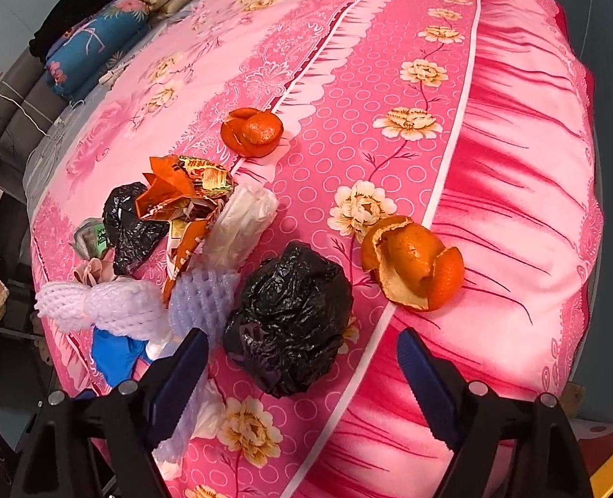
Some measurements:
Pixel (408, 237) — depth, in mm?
146
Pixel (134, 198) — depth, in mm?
257
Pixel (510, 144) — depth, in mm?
168
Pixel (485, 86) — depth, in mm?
193
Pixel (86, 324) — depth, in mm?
170
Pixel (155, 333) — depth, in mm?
161
